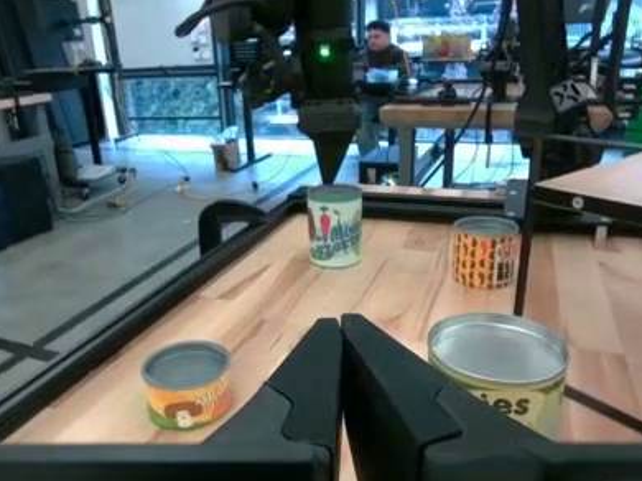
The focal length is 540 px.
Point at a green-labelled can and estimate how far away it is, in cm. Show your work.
Position in the image: (334, 226)
Edge pixels: (310, 226), (361, 226)
Size in pixels = 361 - 310 = 51 px
Physical size ≈ 5.8 cm
Depth = focal length * physical size / size in pixels = 540 * 5.8 / 51 = 61.4 cm
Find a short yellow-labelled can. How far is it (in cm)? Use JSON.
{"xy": [188, 387], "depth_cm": 35.6}
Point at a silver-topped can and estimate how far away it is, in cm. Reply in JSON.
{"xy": [499, 368], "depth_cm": 25.2}
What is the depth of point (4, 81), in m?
3.246
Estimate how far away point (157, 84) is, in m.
4.717
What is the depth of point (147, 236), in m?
3.088
